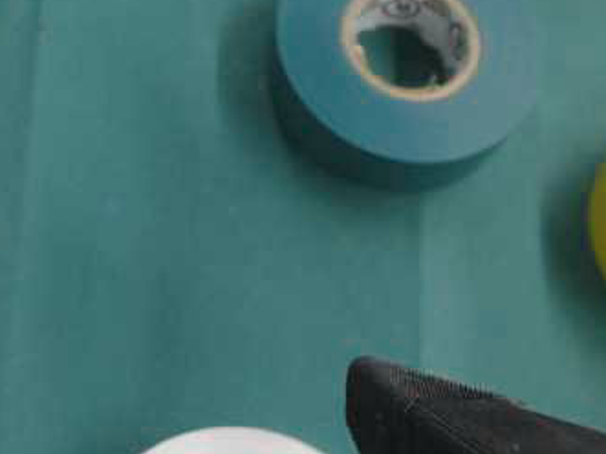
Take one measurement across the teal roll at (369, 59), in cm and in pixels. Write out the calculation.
Real size: about 7.1 cm
Edges: (275, 59), (537, 59)
Size in the image = 537 - 275 = 262 px
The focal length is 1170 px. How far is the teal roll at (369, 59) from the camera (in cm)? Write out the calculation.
Distance = focal length * real size / size in the image = 1170 * 7.1 / 262 = 31.7 cm
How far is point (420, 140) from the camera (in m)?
0.297
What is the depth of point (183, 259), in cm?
29.7
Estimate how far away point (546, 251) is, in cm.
31.0
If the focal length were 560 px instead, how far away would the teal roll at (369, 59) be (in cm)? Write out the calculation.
Distance = focal length * real size / size in the image = 560 * 7.1 / 262 = 15.2 cm
